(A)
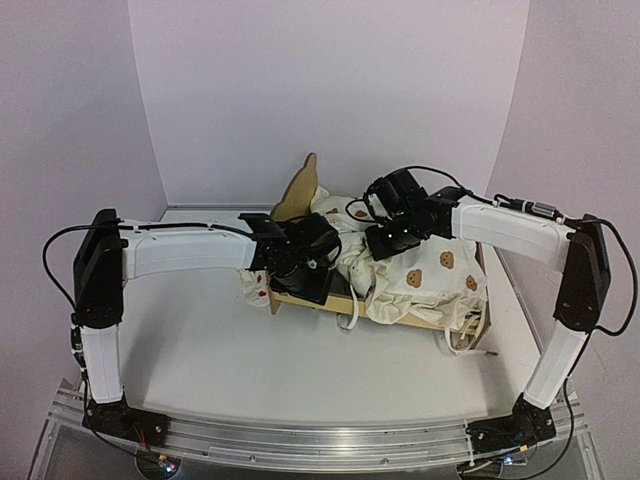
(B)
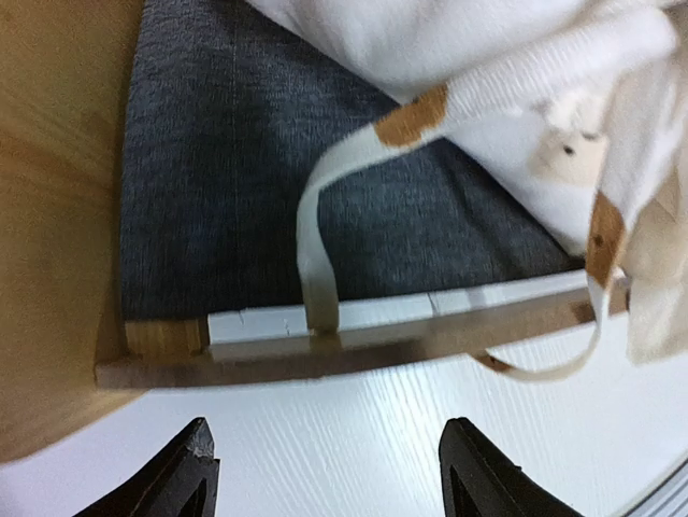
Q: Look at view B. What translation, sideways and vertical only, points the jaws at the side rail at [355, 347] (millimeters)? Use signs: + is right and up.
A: +7, +10
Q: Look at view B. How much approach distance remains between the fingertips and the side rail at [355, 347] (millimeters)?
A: 30
